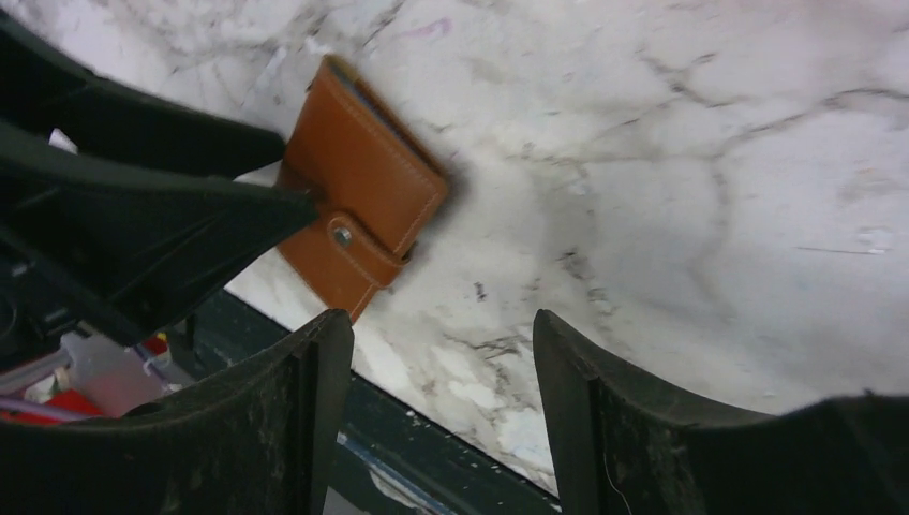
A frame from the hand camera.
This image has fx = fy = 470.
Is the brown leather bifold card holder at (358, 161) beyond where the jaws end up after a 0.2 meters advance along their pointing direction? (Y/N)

N

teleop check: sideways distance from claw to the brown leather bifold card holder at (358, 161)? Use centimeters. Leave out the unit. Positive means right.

-3.5

